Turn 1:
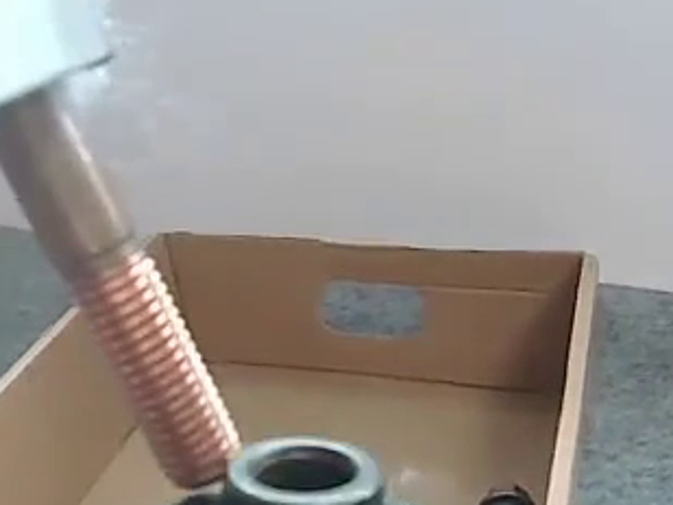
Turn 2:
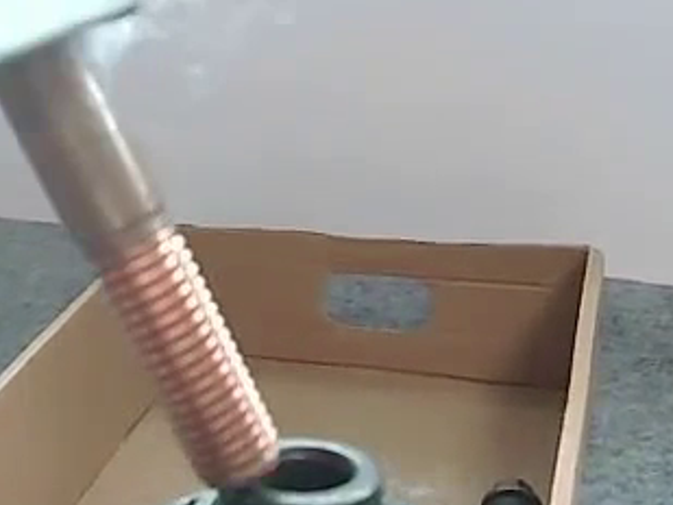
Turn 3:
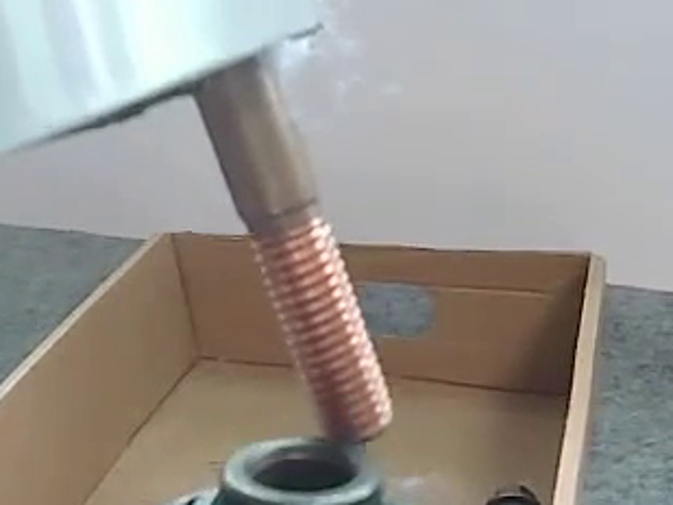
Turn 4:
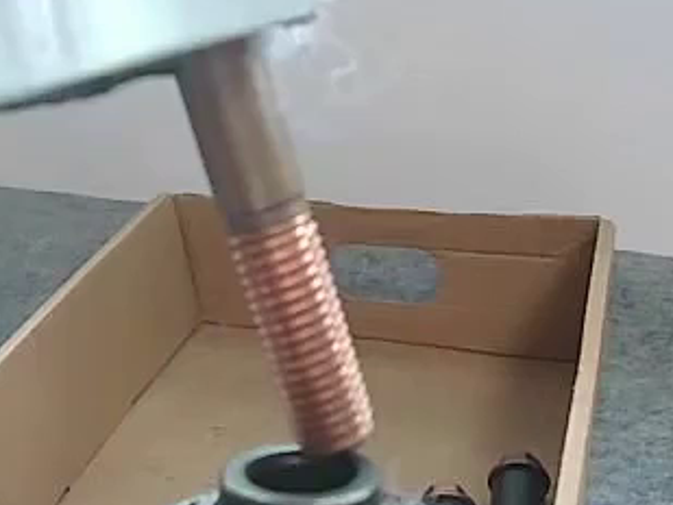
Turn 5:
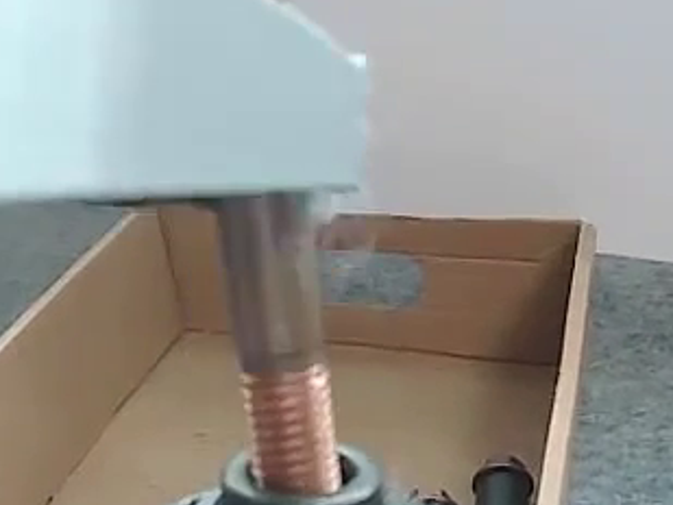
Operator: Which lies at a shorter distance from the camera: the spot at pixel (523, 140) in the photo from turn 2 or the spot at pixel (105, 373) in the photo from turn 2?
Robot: the spot at pixel (105, 373) in the photo from turn 2
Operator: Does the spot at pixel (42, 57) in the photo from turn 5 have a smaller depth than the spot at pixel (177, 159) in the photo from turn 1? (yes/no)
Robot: yes
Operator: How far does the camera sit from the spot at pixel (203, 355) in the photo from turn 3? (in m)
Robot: approximately 0.430 m
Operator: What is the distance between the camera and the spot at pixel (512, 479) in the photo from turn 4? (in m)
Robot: approximately 0.304 m
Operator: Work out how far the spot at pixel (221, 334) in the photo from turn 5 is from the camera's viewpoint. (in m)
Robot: approximately 0.426 m
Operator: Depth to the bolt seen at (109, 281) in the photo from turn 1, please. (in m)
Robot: approximately 0.105 m
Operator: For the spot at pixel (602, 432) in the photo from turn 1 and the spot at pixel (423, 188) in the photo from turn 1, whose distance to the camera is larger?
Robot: the spot at pixel (423, 188) in the photo from turn 1
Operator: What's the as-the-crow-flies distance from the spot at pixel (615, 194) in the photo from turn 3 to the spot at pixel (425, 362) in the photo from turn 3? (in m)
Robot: approximately 0.121 m
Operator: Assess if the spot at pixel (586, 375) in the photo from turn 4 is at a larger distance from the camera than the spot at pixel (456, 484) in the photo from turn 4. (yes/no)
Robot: no
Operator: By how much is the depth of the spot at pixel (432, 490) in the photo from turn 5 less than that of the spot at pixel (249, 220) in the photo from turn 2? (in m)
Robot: 0.198 m
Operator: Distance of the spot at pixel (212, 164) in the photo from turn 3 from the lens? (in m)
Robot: approximately 0.529 m
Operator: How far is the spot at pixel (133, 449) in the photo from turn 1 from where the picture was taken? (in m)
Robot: approximately 0.374 m
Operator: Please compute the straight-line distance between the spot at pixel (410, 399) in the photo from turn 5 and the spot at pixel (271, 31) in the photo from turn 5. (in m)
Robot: approximately 0.304 m
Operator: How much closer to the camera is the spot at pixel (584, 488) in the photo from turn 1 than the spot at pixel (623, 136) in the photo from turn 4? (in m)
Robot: 0.092 m
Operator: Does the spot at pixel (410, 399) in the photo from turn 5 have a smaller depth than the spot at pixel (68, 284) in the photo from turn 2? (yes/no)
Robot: yes
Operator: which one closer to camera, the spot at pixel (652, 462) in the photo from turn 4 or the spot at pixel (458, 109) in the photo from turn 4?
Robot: the spot at pixel (652, 462) in the photo from turn 4
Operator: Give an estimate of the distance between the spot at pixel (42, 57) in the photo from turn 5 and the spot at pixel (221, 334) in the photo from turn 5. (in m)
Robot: approximately 0.364 m
